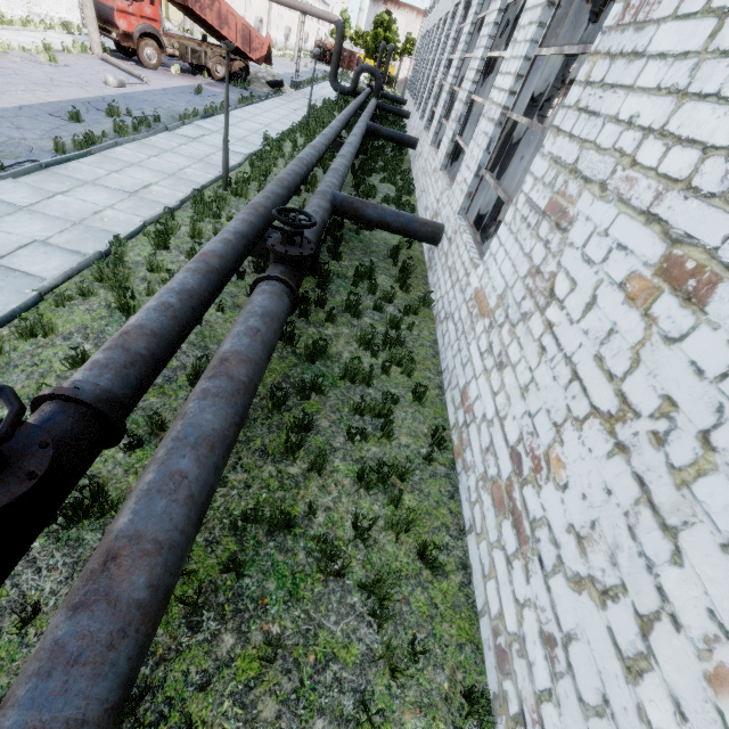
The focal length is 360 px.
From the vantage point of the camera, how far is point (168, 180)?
10008 millimetres

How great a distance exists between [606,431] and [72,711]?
145 inches

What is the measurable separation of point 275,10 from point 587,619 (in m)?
80.7

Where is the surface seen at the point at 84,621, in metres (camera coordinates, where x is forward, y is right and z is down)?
(2.05, -1.58, 1.45)

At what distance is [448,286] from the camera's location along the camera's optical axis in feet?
25.7

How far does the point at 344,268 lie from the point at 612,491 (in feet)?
24.5

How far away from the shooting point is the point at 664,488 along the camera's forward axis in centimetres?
228

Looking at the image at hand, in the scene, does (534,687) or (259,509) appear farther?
(259,509)

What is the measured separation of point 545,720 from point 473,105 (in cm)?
1331

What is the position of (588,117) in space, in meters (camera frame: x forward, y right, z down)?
(4.14, 2.54, -2.80)

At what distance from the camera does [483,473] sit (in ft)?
14.6

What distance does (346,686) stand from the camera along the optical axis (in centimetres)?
315

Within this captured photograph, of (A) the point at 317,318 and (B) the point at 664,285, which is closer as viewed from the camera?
(B) the point at 664,285

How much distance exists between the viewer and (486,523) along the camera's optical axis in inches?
162

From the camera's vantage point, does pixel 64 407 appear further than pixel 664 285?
Yes

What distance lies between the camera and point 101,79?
16.2 m

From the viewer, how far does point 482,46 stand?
1029 cm

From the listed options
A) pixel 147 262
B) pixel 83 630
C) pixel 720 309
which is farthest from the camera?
pixel 147 262

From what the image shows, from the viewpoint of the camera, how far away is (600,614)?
2486 mm

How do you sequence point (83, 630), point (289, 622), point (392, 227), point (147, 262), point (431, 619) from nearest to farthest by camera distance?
point (83, 630)
point (289, 622)
point (431, 619)
point (147, 262)
point (392, 227)

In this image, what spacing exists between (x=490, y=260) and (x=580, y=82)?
236 cm

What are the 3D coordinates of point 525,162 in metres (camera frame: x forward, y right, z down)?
(13.95, 6.17, -7.74)

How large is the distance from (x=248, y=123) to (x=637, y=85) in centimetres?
1839
